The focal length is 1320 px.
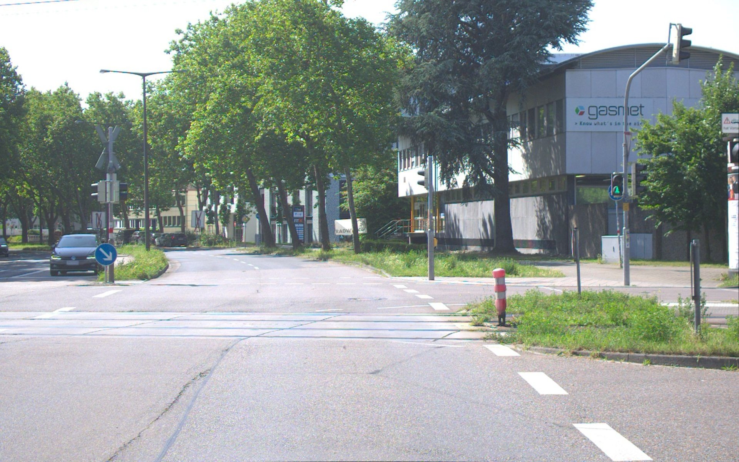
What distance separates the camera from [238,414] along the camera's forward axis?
34.2 feet

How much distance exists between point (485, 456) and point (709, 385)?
13.4ft

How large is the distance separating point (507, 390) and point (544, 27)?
1876 inches

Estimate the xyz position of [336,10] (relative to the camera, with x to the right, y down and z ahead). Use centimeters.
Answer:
(-135, -928, 5726)

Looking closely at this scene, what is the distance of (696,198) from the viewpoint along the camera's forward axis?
49.2 m

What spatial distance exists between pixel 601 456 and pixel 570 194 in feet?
179

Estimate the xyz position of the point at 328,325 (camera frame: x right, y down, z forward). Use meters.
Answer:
(-0.59, 1.49, 19.95)

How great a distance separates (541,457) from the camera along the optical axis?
8.51 metres

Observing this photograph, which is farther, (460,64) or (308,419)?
(460,64)

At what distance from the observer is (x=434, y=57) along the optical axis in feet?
198

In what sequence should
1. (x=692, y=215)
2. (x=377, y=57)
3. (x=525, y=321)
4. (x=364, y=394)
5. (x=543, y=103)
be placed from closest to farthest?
1. (x=364, y=394)
2. (x=525, y=321)
3. (x=692, y=215)
4. (x=377, y=57)
5. (x=543, y=103)

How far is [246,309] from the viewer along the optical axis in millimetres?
23558

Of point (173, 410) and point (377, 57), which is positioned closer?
point (173, 410)

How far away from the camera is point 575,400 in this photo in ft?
36.1

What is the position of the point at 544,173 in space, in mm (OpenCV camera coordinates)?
(8722, -2564, 64653)

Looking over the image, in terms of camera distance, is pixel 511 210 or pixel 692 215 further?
pixel 511 210

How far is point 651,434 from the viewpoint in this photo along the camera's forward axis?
9361mm

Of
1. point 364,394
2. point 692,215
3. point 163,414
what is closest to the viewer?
point 163,414

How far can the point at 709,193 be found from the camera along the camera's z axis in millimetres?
48649

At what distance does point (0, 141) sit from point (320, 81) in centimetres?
3018

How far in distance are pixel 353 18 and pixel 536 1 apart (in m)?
8.02

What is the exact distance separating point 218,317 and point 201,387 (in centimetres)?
1001

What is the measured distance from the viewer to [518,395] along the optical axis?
37.2 ft
